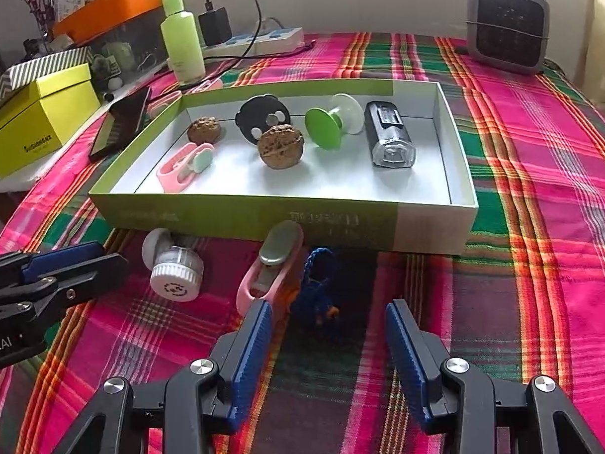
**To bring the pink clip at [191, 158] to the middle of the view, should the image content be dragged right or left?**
right

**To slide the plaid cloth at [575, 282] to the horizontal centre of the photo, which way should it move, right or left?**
left

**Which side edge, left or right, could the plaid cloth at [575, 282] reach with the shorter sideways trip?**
right

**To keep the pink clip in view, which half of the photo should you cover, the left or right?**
right

